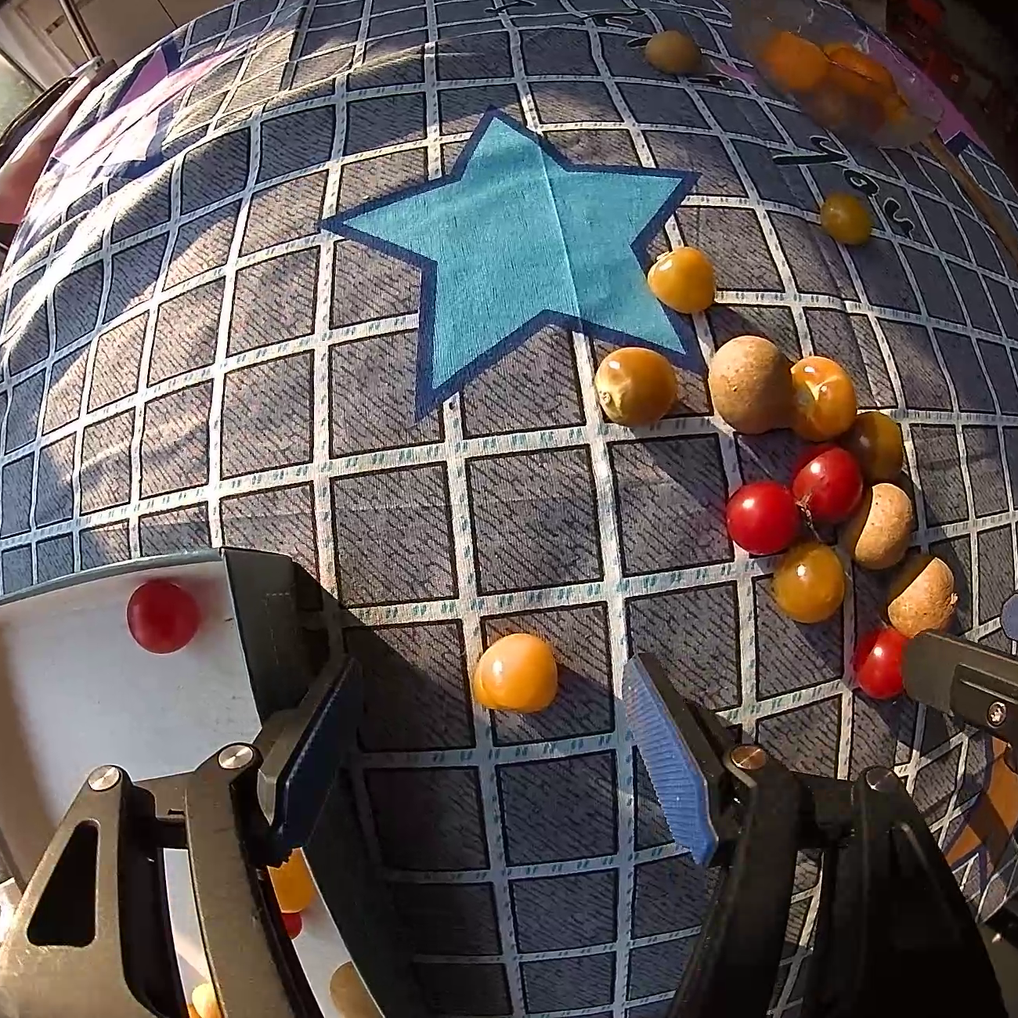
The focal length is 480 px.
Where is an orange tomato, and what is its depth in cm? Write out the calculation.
Position in the image: (516, 673)
Edges: (476, 667), (557, 676)
Apparent size = √((557 − 476)² + (676 − 667)²) = 81 px
Physical size ≈ 2.0 cm
Depth = focal length × physical size ÷ apparent size = 480 × 2.0 ÷ 81 = 11.9 cm
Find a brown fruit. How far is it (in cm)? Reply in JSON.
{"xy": [751, 383], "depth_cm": 10.7}
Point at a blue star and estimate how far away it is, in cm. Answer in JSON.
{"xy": [520, 242], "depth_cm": 13.5}
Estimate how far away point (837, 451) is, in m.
0.108
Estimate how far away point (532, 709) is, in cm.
11.4
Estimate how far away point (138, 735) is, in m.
0.130
